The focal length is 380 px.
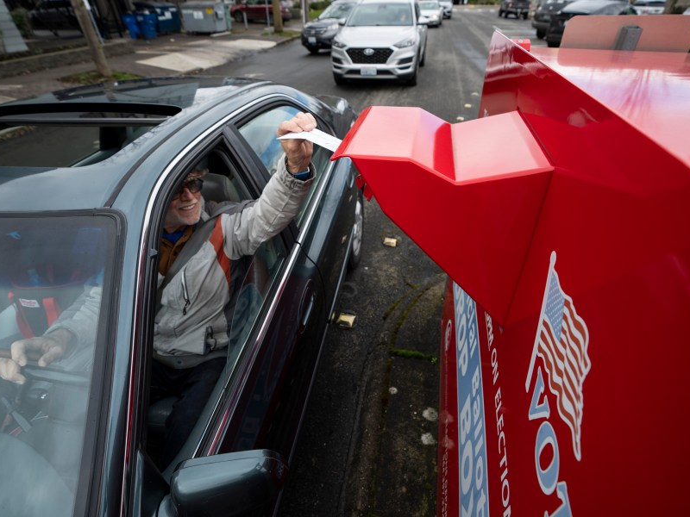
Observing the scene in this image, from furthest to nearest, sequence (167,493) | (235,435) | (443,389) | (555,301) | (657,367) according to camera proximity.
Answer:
(443,389), (235,435), (167,493), (555,301), (657,367)

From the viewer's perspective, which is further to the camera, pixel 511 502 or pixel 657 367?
pixel 511 502

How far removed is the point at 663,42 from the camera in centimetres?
204

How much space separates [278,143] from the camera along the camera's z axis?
2.25 meters

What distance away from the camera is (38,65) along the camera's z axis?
978cm

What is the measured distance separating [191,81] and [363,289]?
1885 mm

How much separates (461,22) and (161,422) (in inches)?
1002

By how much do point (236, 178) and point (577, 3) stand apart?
14.9 meters

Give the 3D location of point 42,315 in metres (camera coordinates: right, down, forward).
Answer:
(-0.91, 0.17, 1.18)

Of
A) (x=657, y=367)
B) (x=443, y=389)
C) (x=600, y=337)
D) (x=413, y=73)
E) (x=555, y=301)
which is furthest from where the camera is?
(x=413, y=73)

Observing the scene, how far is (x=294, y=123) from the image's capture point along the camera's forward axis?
148 cm

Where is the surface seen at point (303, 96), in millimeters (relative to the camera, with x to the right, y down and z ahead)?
(-289, -1129, 2676)

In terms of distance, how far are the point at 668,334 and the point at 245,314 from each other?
4.49ft

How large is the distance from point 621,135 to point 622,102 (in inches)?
8.9

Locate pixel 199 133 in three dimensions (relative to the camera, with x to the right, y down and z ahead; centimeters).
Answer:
(-58, -50, 156)

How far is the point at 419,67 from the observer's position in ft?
33.1

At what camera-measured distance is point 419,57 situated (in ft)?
30.6

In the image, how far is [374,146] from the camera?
3.47 ft

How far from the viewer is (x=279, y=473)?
1.07 m

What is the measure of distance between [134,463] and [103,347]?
0.31 m

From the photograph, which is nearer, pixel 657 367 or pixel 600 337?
pixel 657 367

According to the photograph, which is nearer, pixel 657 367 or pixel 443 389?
pixel 657 367

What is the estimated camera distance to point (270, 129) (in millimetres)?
2171
